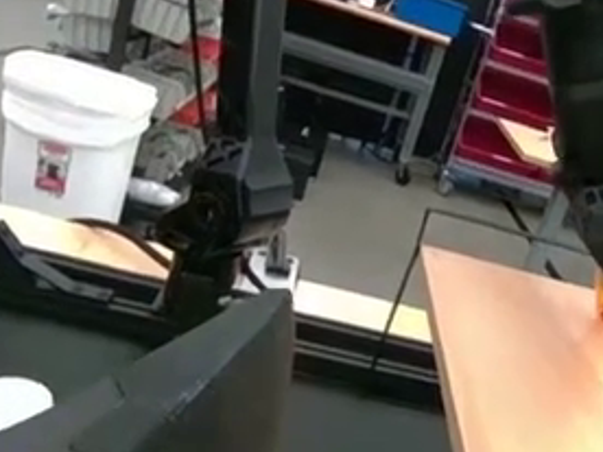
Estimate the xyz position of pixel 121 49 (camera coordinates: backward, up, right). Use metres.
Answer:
(-2.605, 0.626, -0.619)

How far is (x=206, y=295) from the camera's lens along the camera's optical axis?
24.26 inches

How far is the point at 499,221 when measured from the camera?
4097 mm

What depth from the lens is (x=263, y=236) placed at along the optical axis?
0.613 m

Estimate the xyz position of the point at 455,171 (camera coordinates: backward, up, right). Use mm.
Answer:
(-4567, 359, 1024)

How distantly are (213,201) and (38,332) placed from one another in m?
0.165

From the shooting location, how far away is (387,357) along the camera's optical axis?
2.125 feet

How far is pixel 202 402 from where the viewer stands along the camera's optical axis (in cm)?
7.6

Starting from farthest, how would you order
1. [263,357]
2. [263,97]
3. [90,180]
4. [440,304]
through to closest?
[90,180] → [263,97] → [440,304] → [263,357]

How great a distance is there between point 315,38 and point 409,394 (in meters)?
3.901

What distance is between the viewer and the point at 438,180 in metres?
4.527

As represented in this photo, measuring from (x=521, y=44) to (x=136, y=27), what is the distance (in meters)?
2.523

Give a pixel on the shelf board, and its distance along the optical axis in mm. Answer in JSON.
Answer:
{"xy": [577, 433], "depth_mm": 358}

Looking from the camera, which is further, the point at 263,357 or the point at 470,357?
the point at 470,357

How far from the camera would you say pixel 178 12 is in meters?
2.591

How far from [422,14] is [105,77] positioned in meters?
2.391

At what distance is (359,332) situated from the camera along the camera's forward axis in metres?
0.673

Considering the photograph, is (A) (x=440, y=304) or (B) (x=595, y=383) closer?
(B) (x=595, y=383)
